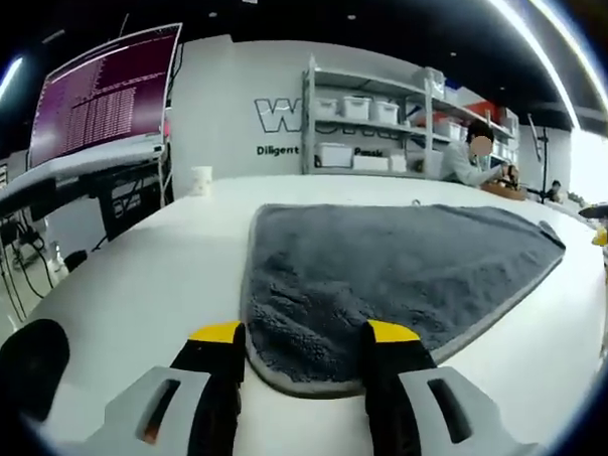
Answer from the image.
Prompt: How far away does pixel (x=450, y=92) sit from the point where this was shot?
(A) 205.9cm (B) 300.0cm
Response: (A)

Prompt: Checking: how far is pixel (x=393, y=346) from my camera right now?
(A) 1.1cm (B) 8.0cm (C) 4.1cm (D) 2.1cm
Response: (B)

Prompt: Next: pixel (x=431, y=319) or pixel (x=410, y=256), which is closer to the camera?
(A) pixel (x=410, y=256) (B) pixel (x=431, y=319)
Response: (B)

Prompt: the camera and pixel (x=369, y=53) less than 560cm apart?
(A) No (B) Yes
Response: (B)

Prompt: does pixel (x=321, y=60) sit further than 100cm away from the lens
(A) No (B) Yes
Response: (B)

